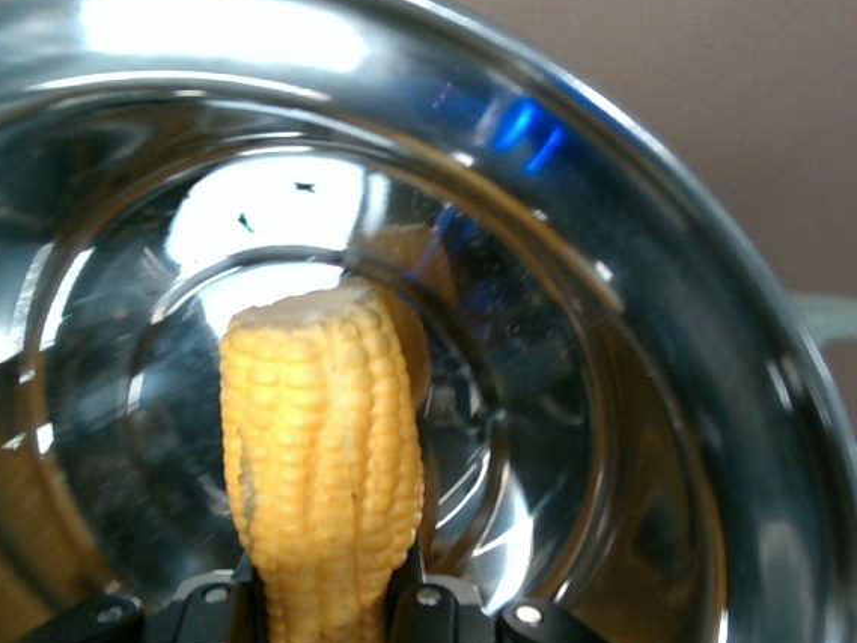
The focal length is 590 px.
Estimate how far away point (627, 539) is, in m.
0.160
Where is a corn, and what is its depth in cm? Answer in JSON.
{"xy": [323, 460], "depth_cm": 11.4}
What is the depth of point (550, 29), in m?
0.189
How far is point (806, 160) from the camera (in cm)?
18.7
